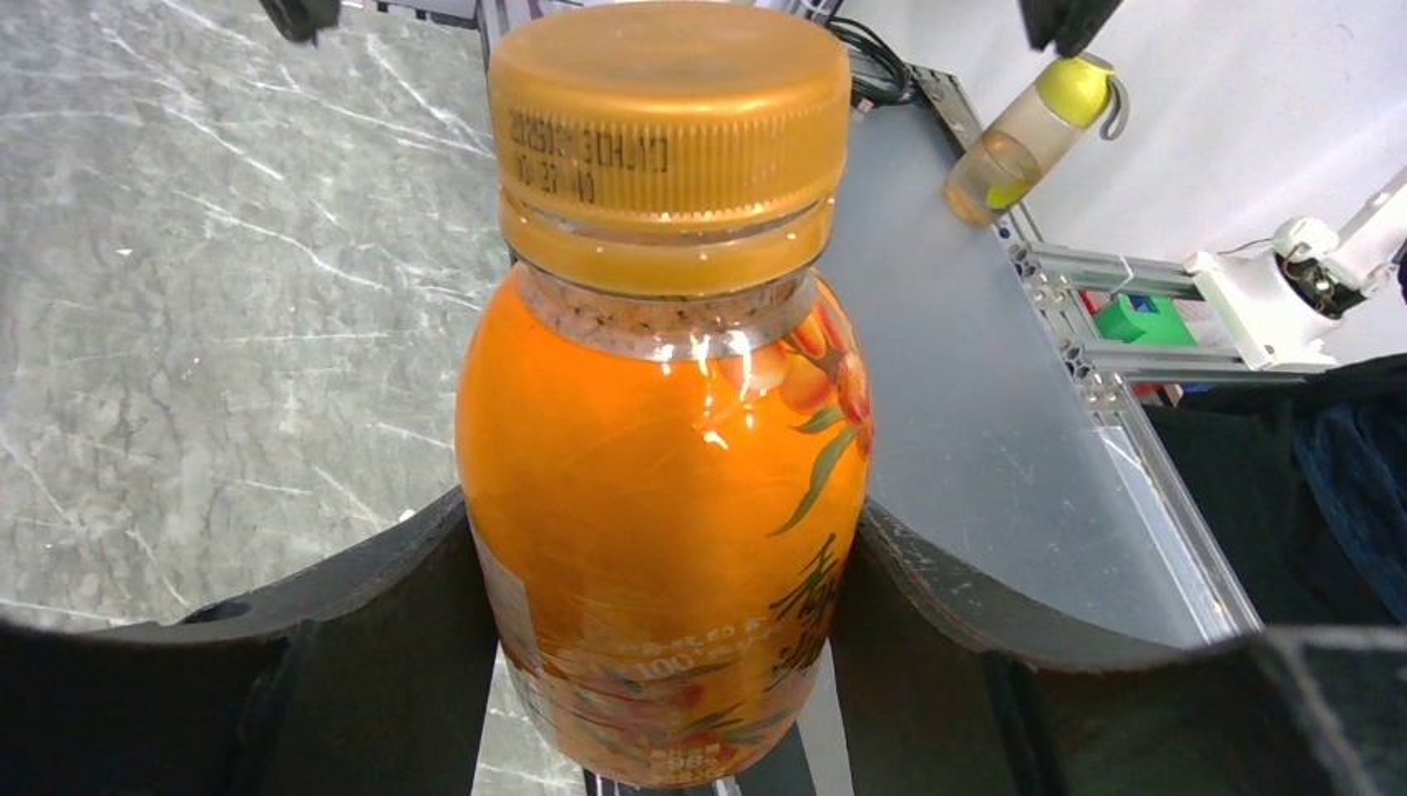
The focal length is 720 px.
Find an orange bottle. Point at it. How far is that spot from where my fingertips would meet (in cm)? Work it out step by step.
Where the fingertips would meet: at (672, 486), depth ≈ 14.9 cm
Orange bottle: at (664, 498), depth ≈ 8.4 cm
Forward = object depth - fingertip depth = 8.4 - 14.9 = -6.5 cm
Right of the fingertips ≈ 0.2 cm
Down from the fingertips ≈ -0.6 cm
Distance = √(forward² + right² + down²) = √((-6.5)² + 0.2² + (-0.6)²) = 6.5 cm
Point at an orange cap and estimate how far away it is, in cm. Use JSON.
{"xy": [671, 125], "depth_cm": 6.5}
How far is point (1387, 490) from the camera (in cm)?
76.1
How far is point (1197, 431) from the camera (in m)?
0.782
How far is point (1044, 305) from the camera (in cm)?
71.4
